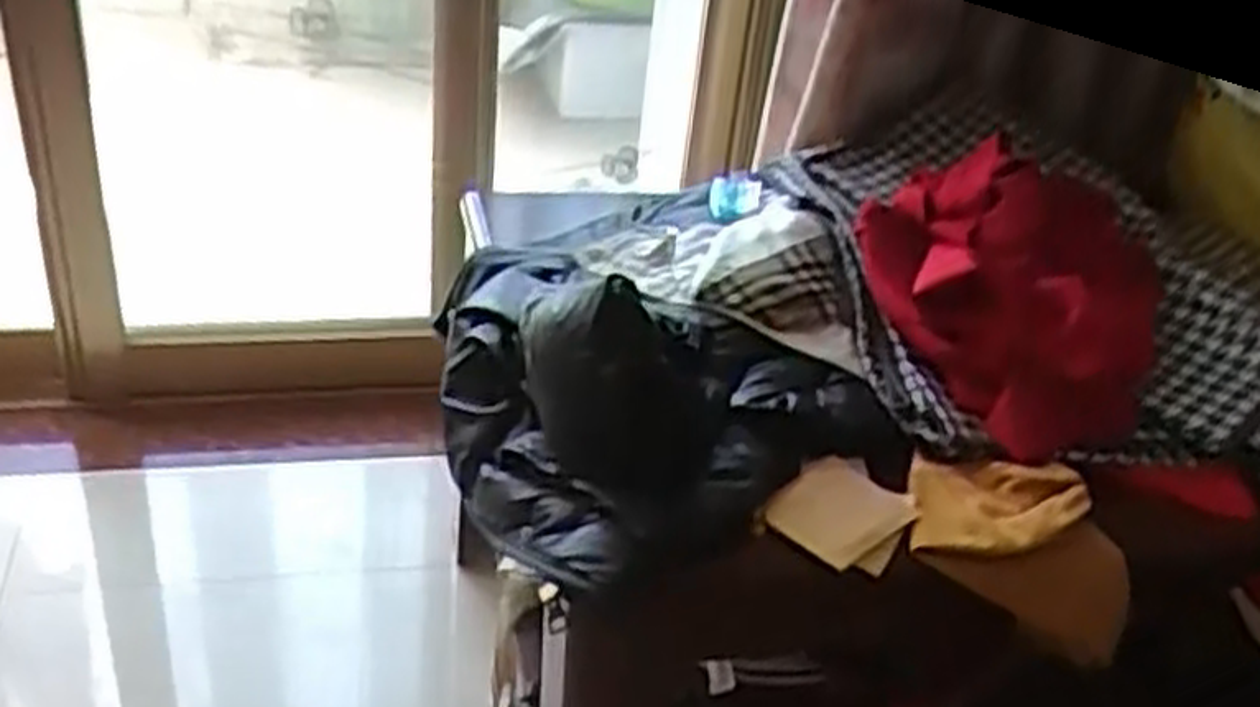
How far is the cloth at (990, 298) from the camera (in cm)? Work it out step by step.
Edge pixels: (920, 171), (1129, 433)
Physical span ≈ 26.9 cm
Span in pixels = sqrt((1129 - 920)^2 + (433 - 171)^2) = 335 px
Focal length ≈ 1250 px
Distance from the camera = focal length * physical span / span in pixels = 1250 * 26.9 / 335 = 100.4 cm
